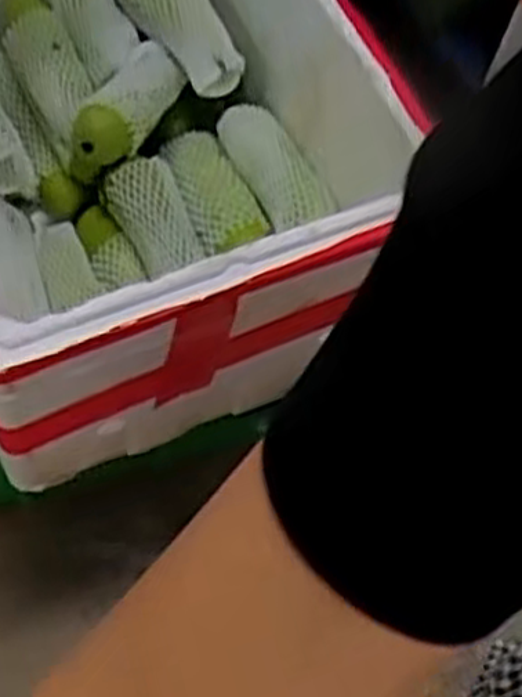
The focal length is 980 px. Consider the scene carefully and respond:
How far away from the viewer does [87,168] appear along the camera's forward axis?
3.456 feet

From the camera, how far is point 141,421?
0.957 meters

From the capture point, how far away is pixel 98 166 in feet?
3.426

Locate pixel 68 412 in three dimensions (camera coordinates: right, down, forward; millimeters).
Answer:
(-171, 56, 854)

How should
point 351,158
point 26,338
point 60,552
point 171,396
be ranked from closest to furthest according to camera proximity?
point 26,338, point 171,396, point 351,158, point 60,552

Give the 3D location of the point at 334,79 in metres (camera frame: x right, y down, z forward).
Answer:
(0.068, -0.254, 0.983)

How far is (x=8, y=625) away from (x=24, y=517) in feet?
0.504

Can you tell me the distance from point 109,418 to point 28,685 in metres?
0.554

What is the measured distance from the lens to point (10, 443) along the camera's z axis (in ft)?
2.811

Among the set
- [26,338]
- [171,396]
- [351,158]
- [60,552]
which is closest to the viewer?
[26,338]

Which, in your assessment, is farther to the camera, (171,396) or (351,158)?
(351,158)

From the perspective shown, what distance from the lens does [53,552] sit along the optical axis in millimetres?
1335

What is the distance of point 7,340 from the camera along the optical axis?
748 millimetres

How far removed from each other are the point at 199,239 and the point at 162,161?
0.097 meters

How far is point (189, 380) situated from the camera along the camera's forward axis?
36.27 inches

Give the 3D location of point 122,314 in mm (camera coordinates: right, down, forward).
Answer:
(-110, -27, 775)

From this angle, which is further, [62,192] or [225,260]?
[62,192]

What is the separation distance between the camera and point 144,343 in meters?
0.812

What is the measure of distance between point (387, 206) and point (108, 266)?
0.339 m

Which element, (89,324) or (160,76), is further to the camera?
(160,76)

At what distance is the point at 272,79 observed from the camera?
3.345 feet

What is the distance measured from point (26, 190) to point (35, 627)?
59.6 centimetres

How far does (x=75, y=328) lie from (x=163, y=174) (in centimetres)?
34.2
